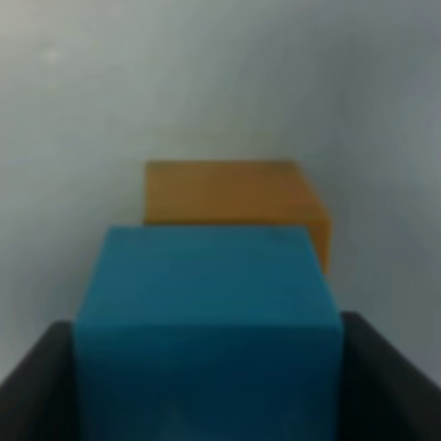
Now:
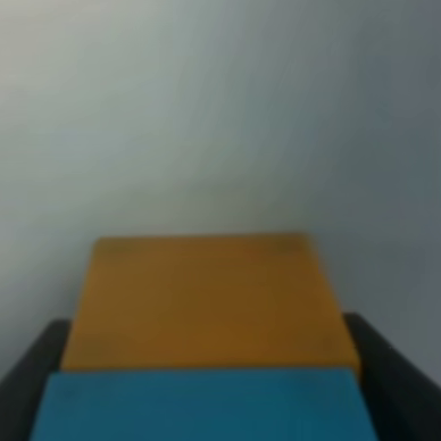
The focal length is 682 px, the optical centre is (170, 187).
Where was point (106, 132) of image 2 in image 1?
[117, 79]
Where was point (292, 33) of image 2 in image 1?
[249, 29]
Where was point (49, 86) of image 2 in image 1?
[83, 42]
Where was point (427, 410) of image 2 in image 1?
on the gripper
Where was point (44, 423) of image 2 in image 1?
on the gripper
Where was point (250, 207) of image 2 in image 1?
[208, 146]
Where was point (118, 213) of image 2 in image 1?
[117, 138]
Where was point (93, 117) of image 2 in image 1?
[110, 68]
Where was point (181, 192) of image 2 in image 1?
[162, 129]
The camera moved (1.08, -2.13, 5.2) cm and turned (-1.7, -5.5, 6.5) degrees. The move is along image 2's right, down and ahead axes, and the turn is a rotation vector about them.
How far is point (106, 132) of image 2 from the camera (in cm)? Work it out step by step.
In image 1: (117, 79)
Lens distortion: small
With the camera's turn undone = (117, 79) rotated by (1.7, 5.5, -6.5) degrees = (169, 62)
Parallax in y = 62 − 132 = -70 px
Pixels from centre = 62 − 187 = -125 px
Depth = (focal length × move down − pixels from centre × move ahead) / parallax = (682 × (-2.13) − (-125) × 5.2) / (-70) = (-1452.66 − (-650)) / (-70) = -802.66 / (-70) = 11.5 cm
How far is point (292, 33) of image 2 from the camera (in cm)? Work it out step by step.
In image 1: (249, 29)
Lens distortion: small
With the camera's turn undone = (249, 29) rotated by (1.7, 5.5, -6.5) degrees = (297, -7)
Parallax in y = -7 − 33 = -40 px
Pixels from centre = -7 − 187 = -194 px
Depth = (focal length × move down − pixels from centre × move ahead) / parallax = (682 × (-2.13) − (-194) × 5.2) / (-40) = (-1452.66 − (-1008.8)) / (-40) = -443.86 / (-40) = 11.1 cm
